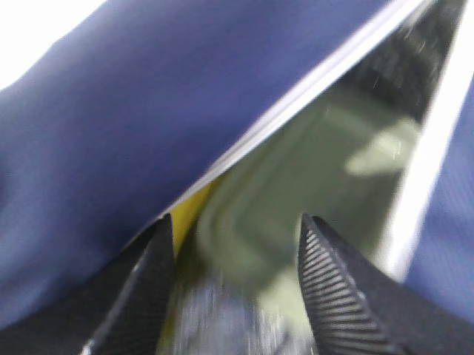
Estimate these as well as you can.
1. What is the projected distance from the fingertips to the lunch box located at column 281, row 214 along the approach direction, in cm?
approx. 11.4 centimetres
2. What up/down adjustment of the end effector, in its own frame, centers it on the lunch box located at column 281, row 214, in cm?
down: 6.3 centimetres
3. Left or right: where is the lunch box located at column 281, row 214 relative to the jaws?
right
